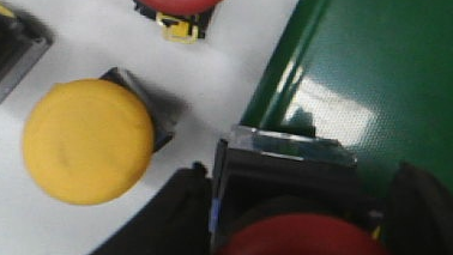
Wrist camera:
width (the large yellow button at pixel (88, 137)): 4cm
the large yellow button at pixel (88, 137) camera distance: 18cm
